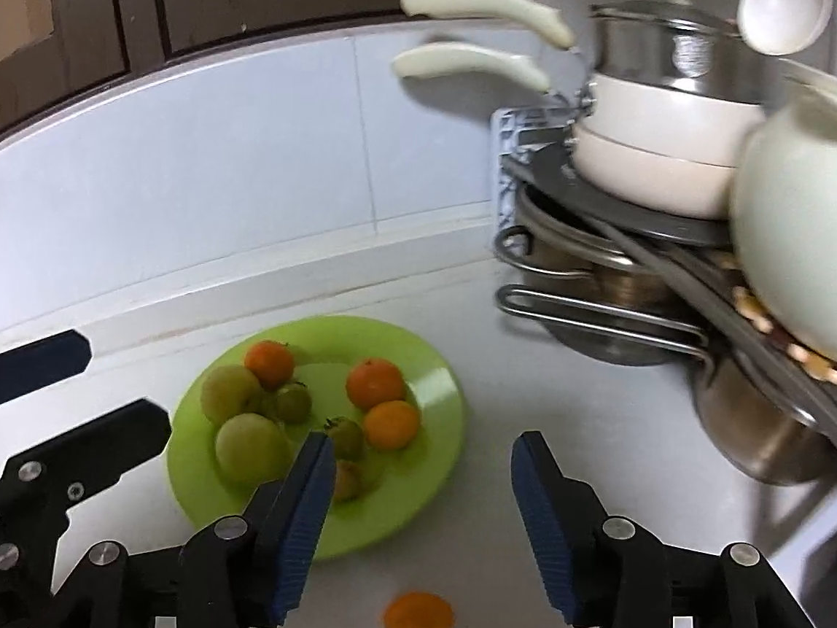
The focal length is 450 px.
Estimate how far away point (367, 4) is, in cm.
36.6
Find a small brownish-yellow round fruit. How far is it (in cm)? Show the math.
Location: (390, 423)
Edge pixels: (363, 425), (419, 425)
Apparent size = 419 - 363 = 56 px
Physical size ≈ 3.7 cm
Depth = focal length * physical size / apparent size = 450 * 3.7 / 56 = 29.7 cm
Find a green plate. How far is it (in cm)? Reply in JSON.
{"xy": [326, 343], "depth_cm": 38.0}
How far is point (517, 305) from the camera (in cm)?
31.1
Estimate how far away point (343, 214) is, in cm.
43.1
